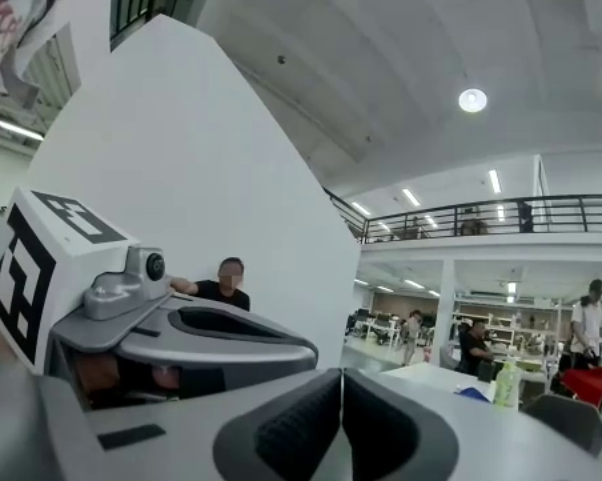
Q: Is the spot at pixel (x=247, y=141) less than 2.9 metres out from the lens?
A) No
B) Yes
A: B) Yes
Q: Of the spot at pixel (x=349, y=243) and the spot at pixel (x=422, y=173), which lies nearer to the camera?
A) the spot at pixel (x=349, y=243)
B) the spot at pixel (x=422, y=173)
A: A) the spot at pixel (x=349, y=243)
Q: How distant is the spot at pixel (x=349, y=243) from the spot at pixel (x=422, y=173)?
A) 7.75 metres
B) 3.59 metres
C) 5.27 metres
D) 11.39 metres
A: B) 3.59 metres
